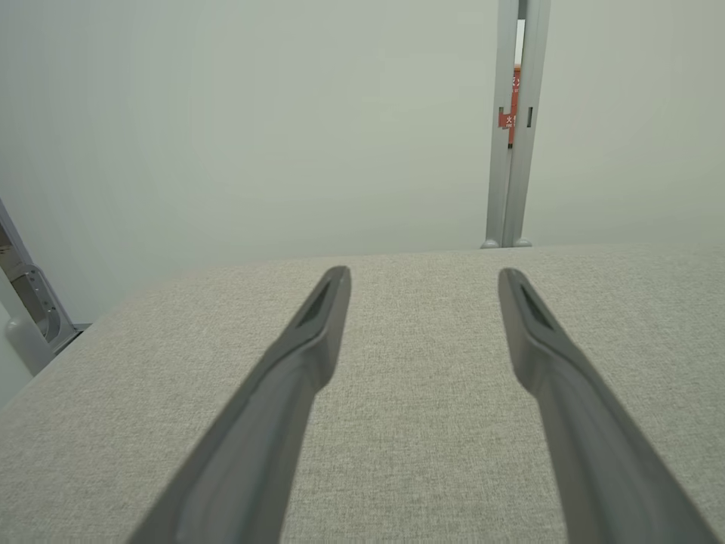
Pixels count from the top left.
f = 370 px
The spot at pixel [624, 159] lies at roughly 63.5 cm from the camera.
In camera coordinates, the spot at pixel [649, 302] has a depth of 30.6 cm.
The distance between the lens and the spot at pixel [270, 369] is 7.6 cm.
